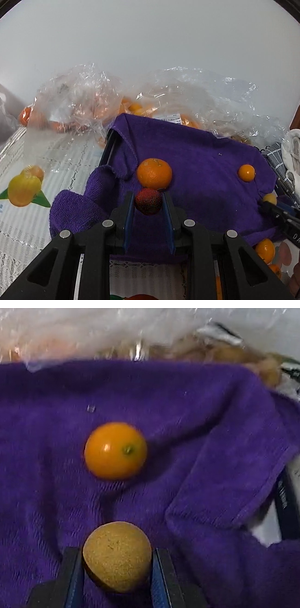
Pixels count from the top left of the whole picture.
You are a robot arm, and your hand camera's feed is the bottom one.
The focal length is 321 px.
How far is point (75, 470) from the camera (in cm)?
18.6
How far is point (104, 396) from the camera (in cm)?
23.1
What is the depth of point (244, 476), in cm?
15.8
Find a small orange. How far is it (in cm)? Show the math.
Location: (115, 450)
Edges: (83, 451), (147, 451)
Size in pixels = 147 - 83 = 64 px
Real size: about 3.4 cm
Distance from the camera = focal length * real size / size in pixels = 321 * 3.4 / 64 = 17.1 cm
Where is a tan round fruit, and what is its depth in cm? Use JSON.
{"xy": [117, 556], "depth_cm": 11.0}
